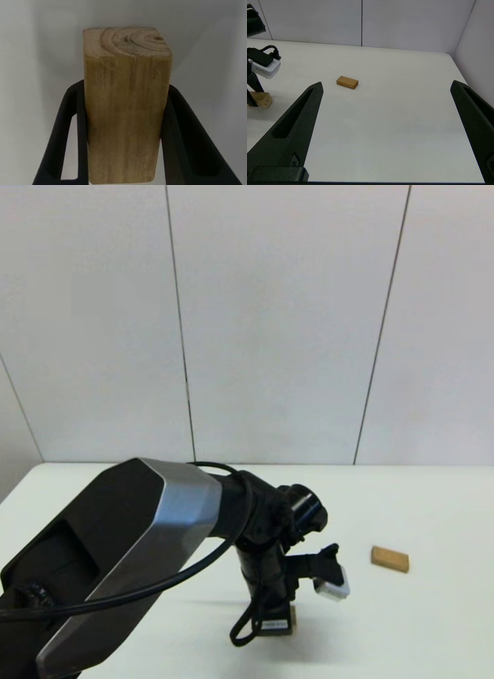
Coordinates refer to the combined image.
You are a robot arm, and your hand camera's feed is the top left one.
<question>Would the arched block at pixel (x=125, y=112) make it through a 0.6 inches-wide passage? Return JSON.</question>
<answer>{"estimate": false}</answer>
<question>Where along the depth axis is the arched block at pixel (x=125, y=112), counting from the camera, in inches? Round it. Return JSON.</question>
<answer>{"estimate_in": 4}</answer>
